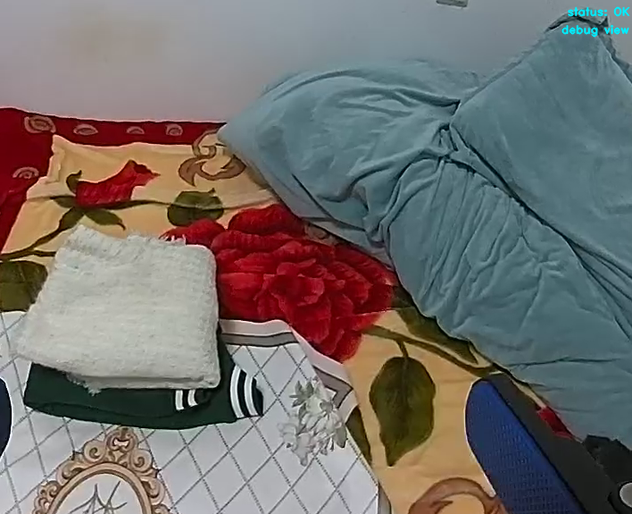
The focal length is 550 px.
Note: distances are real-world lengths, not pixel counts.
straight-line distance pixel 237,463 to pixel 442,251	55.9 cm.
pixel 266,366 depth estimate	113.2 cm.
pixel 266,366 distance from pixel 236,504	31.4 cm.
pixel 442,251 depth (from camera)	104.7 cm.
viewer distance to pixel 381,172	109.0 cm.
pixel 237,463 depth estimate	96.6 cm.
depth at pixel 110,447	92.8 cm.
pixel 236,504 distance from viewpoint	91.0 cm.
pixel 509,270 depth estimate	100.5 cm.
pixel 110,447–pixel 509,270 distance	82.1 cm.
